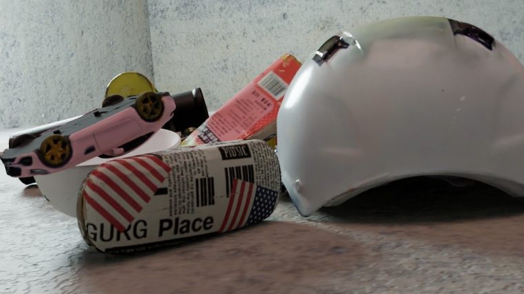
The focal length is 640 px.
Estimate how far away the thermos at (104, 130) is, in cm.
79.9
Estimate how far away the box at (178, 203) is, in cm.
43.9
